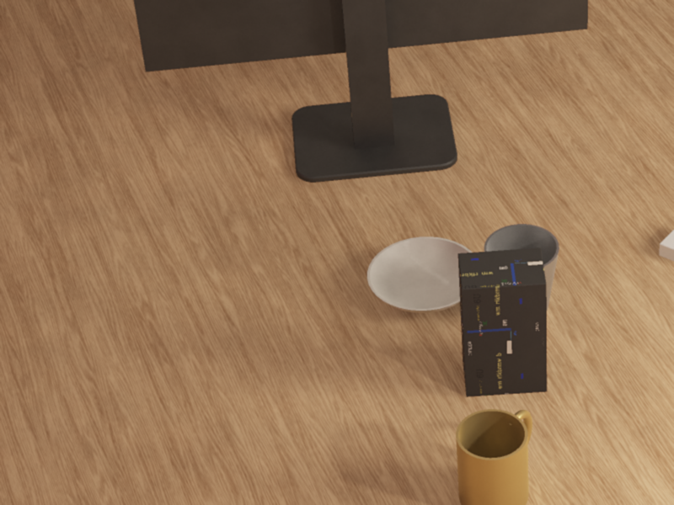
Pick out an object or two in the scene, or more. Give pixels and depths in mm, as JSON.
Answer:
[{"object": "monitor", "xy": [366, 39], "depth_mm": 2491}, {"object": "mug", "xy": [494, 443], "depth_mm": 2106}]

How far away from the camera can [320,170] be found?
101.24 inches

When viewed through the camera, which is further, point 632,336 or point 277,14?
point 277,14

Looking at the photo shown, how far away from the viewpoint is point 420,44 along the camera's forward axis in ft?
8.309

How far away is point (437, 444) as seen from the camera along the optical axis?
2173 millimetres

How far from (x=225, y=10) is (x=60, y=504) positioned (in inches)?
27.78

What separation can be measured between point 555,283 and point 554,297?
27 mm

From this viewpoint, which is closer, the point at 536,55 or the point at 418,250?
the point at 418,250

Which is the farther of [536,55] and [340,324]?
[536,55]

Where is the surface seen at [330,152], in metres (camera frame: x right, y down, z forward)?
(-0.009, -0.136, 2.601)

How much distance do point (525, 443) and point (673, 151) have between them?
2.216 feet

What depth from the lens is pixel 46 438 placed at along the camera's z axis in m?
2.229

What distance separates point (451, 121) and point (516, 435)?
2.221 feet

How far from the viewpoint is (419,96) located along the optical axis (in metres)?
2.688

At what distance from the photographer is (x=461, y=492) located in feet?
6.842

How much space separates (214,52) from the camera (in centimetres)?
252.1

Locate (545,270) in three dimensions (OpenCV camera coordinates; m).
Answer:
(0.247, 0.021, 2.263)

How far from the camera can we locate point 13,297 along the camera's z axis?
7.972 ft
